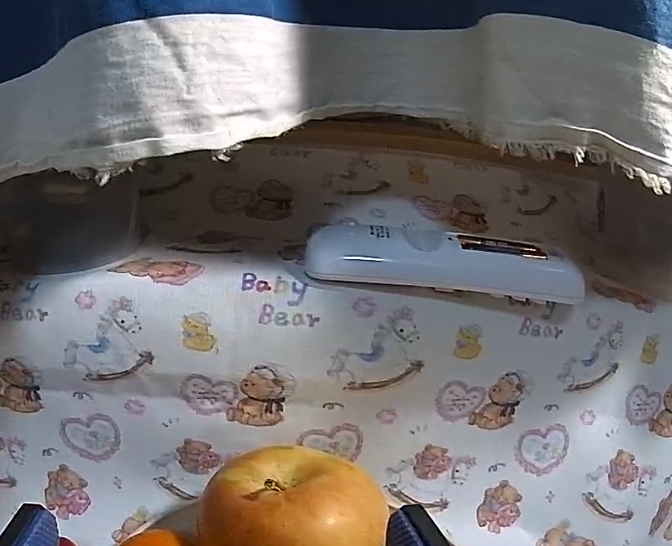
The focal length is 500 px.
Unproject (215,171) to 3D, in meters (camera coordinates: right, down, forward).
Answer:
(-0.077, -0.069, 0.324)

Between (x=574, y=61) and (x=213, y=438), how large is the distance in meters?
0.240

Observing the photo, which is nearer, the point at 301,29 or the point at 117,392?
the point at 301,29

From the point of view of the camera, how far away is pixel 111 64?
13.9cm

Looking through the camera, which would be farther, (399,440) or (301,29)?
(399,440)

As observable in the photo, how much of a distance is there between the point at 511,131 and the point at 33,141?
18.6cm

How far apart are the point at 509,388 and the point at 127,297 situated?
199 millimetres

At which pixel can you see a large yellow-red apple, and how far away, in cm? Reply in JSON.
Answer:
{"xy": [291, 534], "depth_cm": 16.5}

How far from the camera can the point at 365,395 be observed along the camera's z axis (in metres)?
0.245

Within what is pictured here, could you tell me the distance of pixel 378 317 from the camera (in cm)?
23.2

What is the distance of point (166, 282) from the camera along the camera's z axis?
221 mm

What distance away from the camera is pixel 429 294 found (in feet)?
0.762

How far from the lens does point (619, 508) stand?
9.99 inches

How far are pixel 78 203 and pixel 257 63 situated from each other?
0.117 meters

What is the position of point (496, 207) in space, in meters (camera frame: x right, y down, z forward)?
(0.114, -0.049, 0.342)

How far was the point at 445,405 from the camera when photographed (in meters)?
0.253

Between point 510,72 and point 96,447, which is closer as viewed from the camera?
point 510,72

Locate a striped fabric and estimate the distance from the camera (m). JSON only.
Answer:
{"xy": [140, 2], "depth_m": 0.134}

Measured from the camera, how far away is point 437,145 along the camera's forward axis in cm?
35.8
